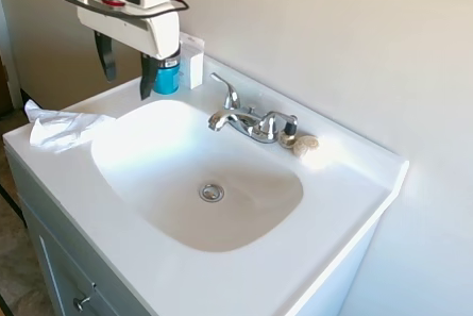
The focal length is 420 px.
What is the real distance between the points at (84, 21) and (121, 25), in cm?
9.8
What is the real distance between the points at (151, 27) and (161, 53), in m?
0.042
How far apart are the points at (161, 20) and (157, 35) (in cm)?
2.1
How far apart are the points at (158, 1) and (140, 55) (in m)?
0.106
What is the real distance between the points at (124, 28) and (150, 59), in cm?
6.1
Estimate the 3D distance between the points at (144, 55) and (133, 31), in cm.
4.2
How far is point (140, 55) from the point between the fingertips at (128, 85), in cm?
9.3
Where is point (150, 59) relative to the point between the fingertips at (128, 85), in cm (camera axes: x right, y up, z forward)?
4.7, 3.9, -7.6
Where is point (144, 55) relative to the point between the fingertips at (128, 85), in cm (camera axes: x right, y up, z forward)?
3.8, 4.3, -8.1
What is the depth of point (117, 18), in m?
0.642
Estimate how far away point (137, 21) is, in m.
0.618
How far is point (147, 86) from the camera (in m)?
0.689
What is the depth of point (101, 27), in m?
0.677
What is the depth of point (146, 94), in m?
0.699
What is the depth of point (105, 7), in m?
0.654
